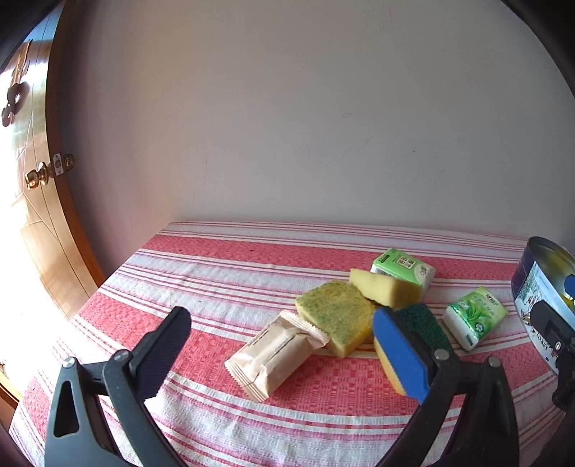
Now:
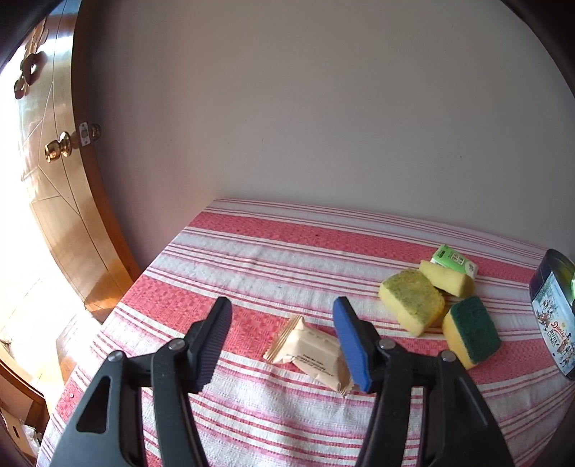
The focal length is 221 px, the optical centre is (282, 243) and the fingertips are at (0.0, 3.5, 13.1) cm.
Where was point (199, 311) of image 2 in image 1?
[130, 322]
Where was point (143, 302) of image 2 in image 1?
[92, 314]
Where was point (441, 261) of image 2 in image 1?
[382, 267]
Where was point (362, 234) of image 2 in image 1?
[300, 245]
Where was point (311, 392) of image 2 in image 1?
[204, 403]
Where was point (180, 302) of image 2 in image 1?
[118, 314]
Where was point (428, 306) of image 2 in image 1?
[353, 322]
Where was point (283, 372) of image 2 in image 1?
[183, 380]
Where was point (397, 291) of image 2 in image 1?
[313, 307]
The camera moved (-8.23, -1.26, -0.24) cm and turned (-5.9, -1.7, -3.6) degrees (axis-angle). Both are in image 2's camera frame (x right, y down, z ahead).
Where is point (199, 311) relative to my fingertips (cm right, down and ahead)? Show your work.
In image 1: (130, 322)
Lens distortion: too large to triangulate
Depth ≈ 20.5 cm
Right of the camera ≈ -8.4 cm
Down from the camera ≈ 6.9 cm
Offset = (right, down, depth) − fingertips = (-8.4, 6.9, 20.5) − (0.0, 3.5, 13.1) = (-8.4, 3.4, 7.4) cm
If I closed now, would that point be between the fingertips? no
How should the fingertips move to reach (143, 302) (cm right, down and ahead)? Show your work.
In image 1: (92, 314)
Lens distortion: too large to triangulate
Depth ≈ 20.9 cm
Right of the camera ≈ -15.7 cm
Down from the camera ≈ 6.7 cm
Offset = (right, down, depth) − fingertips = (-15.7, 6.7, 20.9) − (0.0, 3.5, 13.1) = (-15.7, 3.2, 7.8) cm
If I closed now, would that point be between the fingertips? no
